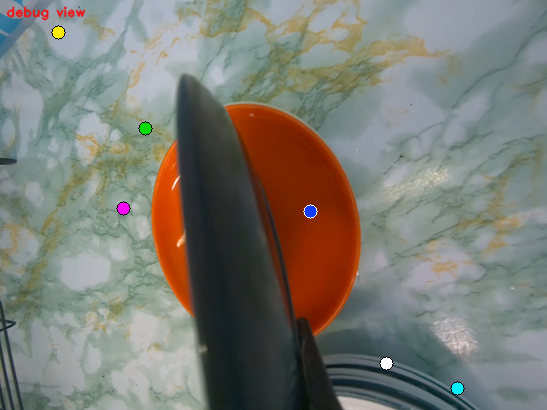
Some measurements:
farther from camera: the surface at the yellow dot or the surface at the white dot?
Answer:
Between the surface at the yellow dot and the surface at the white dot, the greater distance from the camera belongs to the surface at the yellow dot.
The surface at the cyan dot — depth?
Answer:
In this image, the depth of the surface at the cyan dot is roughly 15.0 cm.
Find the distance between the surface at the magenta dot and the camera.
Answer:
The estimated depth of the surface at the magenta dot from the camera is 23.3 cm.
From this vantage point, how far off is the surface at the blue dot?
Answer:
As far as I can tell, the surface at the blue dot is 13.8 cm from the camera.
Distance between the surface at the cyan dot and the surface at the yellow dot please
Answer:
The actual distance between the surface at the cyan dot and the surface at the yellow dot is close to 43.4 cm.
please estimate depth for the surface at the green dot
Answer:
Seen from the camera, the surface at the green dot lies at a depth of 21.2 cm.
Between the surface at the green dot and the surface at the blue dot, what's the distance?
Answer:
The distance from the surface at the green dot to the surface at the blue dot is 16.9 cm.
